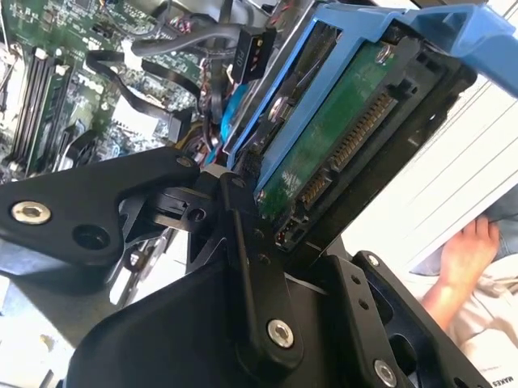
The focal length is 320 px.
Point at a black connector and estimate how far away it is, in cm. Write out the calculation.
Pixel: (254, 48)
Edges: (245, 83), (259, 28)
Span in pixels = √((259 - 245)² + (83 - 28)²) = 57 px
Actual span ≈ 2.3 cm
Distance = focal length × actual span / span in pixels = 320 × 2.3 / 57 = 12.9 cm
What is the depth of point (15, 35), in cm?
30.7
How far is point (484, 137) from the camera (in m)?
0.377
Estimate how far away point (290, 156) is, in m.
0.121
